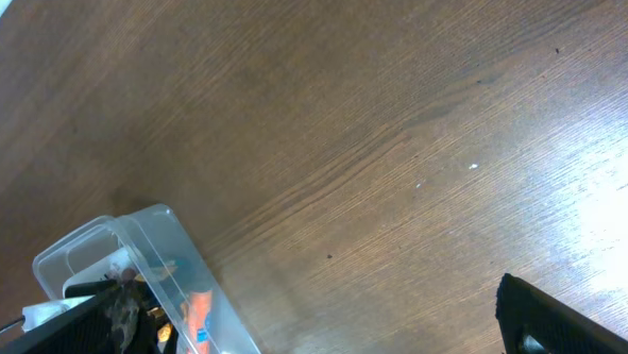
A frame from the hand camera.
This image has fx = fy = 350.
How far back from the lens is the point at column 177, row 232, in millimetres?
420
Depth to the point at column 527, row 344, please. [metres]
0.079
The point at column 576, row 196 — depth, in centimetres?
33.5
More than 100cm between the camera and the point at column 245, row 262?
Nope
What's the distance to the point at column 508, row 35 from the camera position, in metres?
0.316
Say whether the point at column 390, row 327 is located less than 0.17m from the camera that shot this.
Nope
